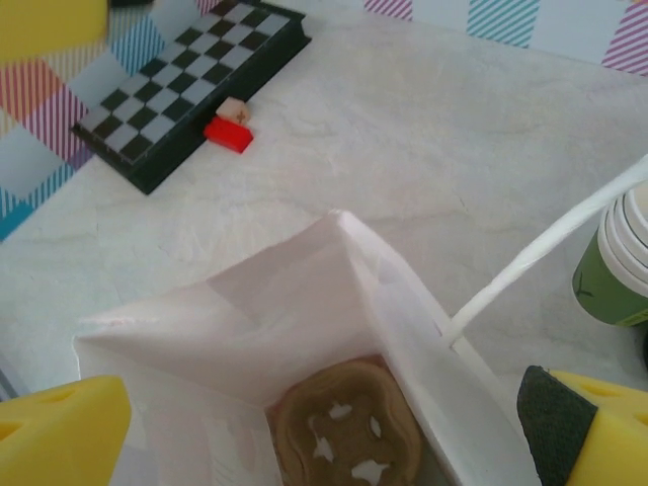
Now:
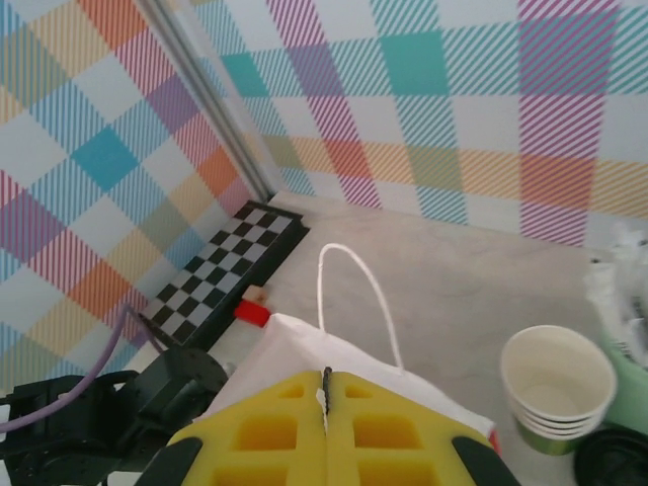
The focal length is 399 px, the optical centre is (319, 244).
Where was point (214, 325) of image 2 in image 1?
[176, 144]
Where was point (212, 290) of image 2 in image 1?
[175, 99]
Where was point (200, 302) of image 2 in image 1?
[159, 113]
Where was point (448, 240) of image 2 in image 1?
[498, 65]
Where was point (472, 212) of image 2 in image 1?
[543, 24]
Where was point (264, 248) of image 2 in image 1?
[250, 52]
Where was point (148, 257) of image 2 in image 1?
[87, 47]
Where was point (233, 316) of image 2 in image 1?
[202, 136]
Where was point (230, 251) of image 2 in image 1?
[202, 54]
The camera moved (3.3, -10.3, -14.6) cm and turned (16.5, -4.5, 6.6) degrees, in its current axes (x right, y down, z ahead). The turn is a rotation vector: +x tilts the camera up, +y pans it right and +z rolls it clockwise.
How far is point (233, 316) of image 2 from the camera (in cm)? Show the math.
Match in image 1: (202, 136)
Lens distortion: small
Corrected for the turn = (202, 136) rotated by (-16.5, 4.5, -6.6) degrees = (234, 266)
Disparity in y = 266 - 316 = -50 px
Pixels from centre = 266 - 244 = 22 px
Depth = (focal length · move down - pixels from centre · move ahead) / disparity = (399 · (-10.3) - 22 · (-14.6)) / (-50) = (-4109.7 - (-321.2)) / (-50) = -3788.5 / (-50) = 75.8 cm
